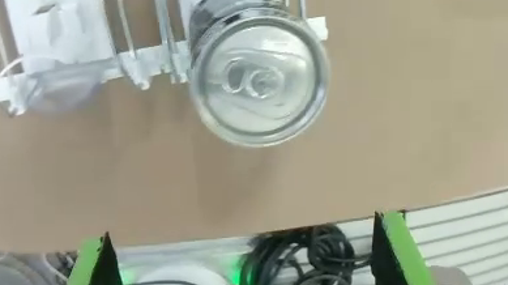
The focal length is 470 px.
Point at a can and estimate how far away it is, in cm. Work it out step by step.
Position in the image: (257, 59)
Edges: (191, 64), (328, 64)
Span in the image = 328 − 191 = 137 px
Physical span ≈ 5.4 cm
Depth = focal length × physical span ÷ span in the image = 470 × 5.4 ÷ 137 = 18.5 cm
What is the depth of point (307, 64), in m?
0.183
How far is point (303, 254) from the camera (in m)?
0.551
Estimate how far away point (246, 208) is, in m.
0.377
